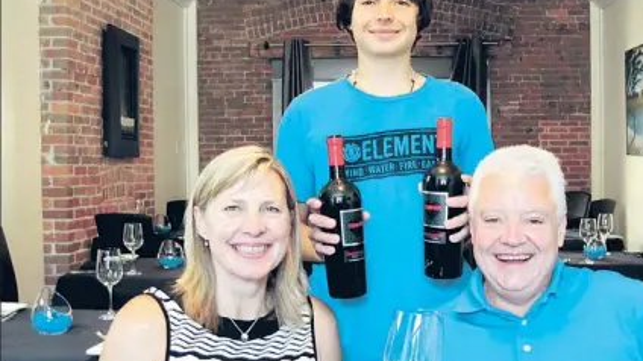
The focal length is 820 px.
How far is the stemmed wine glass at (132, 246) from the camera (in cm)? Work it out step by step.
Edge pixels: (132, 221), (132, 275)
True size: about 21.7 cm
Apparent size = 275 - 221 = 54 px
Distance = focal length * true size / apparent size = 820 * 21.7 / 54 = 329.5 cm
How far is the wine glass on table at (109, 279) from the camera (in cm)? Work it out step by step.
Edge pixels: (109, 247), (109, 320)
True size: about 20.8 cm
Apparent size = 320 - 247 = 73 px
Distance = focal length * true size / apparent size = 820 * 20.8 / 73 = 233.6 cm
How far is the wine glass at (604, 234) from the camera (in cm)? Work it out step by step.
Edge pixels: (605, 213), (606, 254)
True size: about 21.1 cm
Apparent size = sqrt((606 - 605)^2 + (254 - 213)^2) = 41 px
Distance = focal length * true size / apparent size = 820 * 21.1 / 41 = 422.0 cm
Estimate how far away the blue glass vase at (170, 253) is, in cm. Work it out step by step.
Edge pixels: (170, 238), (170, 269)
True size: about 12.2 cm
Apparent size = 269 - 238 = 31 px
Distance = focal length * true size / apparent size = 820 * 12.2 / 31 = 322.7 cm
